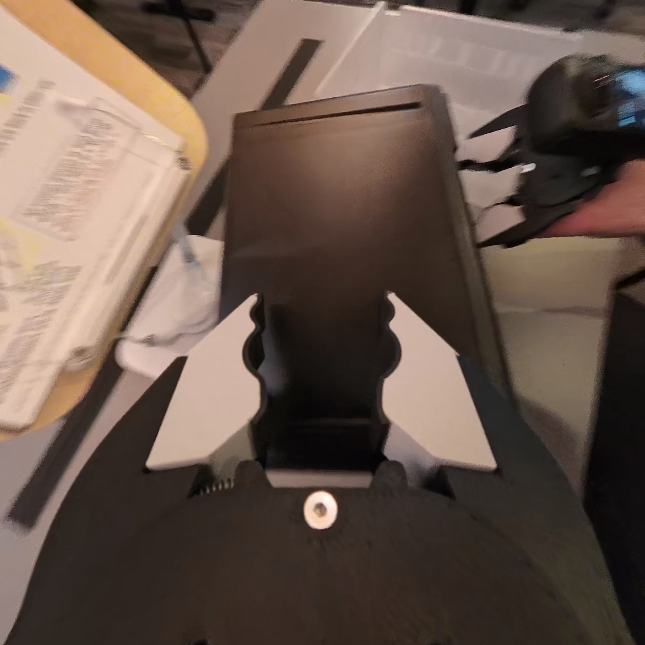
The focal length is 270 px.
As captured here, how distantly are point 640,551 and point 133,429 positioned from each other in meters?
0.468

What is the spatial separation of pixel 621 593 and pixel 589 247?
0.390 metres

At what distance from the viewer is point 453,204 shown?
0.168 meters

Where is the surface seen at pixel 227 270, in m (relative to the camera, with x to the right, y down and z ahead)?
(-0.061, -0.033, 0.173)

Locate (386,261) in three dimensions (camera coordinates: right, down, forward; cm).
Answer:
(3.8, -3.6, 16.1)

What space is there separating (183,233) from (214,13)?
2.372 m

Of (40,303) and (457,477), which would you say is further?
(40,303)

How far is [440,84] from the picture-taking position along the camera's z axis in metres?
0.458

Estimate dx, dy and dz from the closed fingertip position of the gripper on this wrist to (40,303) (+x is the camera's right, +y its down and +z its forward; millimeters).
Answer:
(-214, 1, 54)

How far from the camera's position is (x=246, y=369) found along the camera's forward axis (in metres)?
0.085

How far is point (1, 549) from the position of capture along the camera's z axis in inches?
13.37

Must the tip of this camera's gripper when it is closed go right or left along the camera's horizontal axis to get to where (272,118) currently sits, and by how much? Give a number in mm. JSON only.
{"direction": "left", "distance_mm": 38}

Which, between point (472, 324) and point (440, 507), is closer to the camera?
point (440, 507)

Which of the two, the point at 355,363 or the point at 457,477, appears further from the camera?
the point at 355,363

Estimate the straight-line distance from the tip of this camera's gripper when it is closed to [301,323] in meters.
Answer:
0.021

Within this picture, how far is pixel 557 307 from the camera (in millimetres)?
352

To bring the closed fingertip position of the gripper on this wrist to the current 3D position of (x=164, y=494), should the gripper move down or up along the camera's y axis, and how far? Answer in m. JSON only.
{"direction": "down", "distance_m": 0.050}

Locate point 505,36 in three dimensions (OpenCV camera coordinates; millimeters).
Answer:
(255, -399, 378)

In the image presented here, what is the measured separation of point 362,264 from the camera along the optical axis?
0.162 meters

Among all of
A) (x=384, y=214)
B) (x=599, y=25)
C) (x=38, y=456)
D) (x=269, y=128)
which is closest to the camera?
(x=384, y=214)

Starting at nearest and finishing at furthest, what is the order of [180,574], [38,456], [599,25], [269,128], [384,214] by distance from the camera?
[180,574] → [384,214] → [269,128] → [38,456] → [599,25]

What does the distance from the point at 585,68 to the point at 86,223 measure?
0.343m

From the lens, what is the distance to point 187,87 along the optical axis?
159.0 cm

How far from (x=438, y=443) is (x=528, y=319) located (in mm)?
375

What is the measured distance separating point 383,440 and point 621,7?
267.5 cm

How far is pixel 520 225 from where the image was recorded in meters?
0.237

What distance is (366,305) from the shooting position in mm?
154
